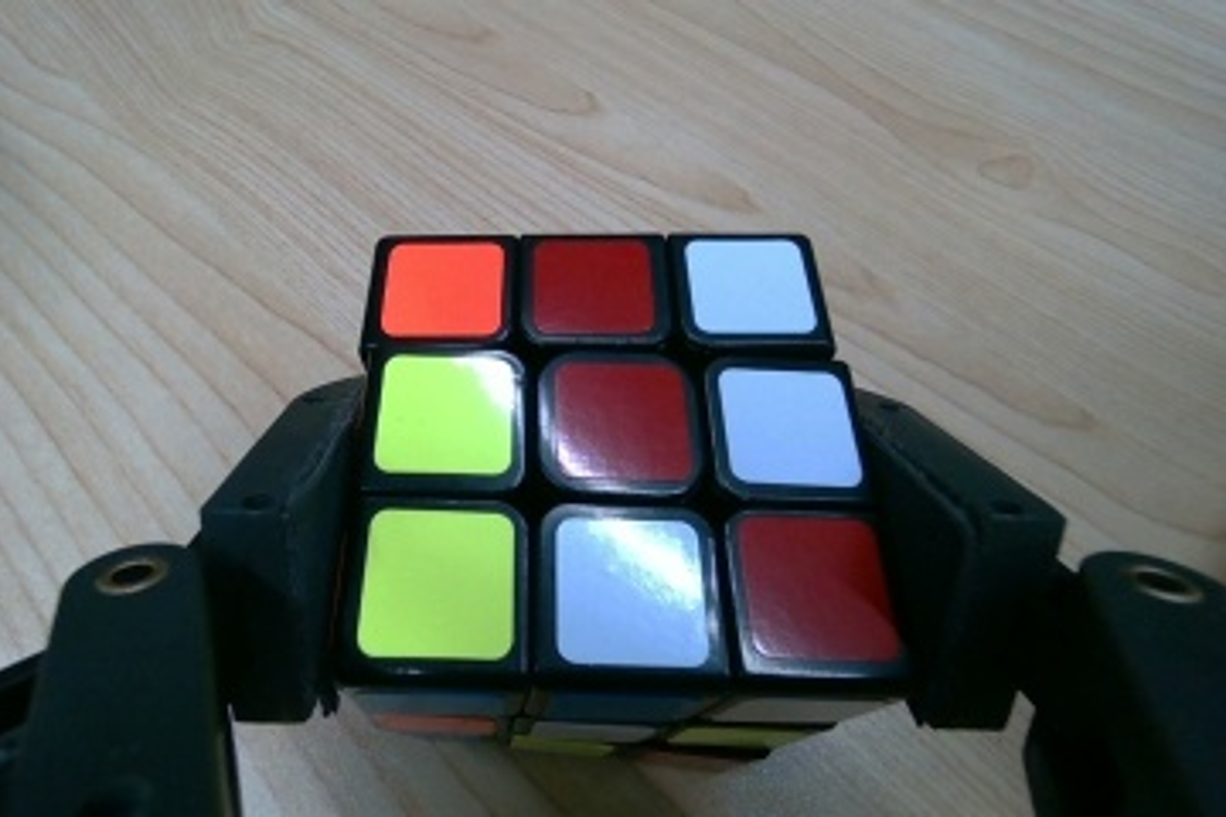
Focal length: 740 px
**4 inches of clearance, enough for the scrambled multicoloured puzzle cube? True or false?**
true

